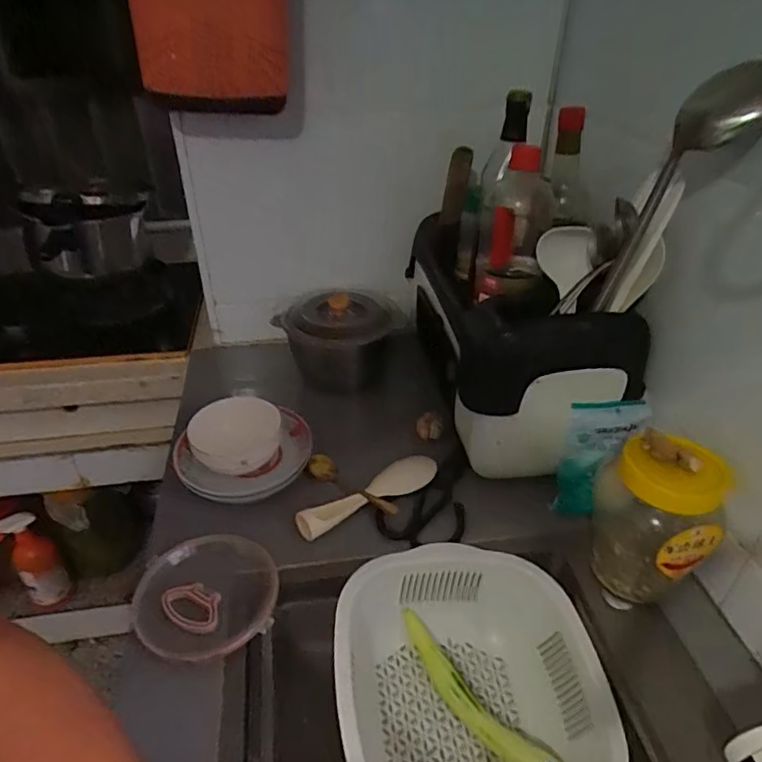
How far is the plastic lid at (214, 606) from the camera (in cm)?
58.8
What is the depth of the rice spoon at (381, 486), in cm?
69.7
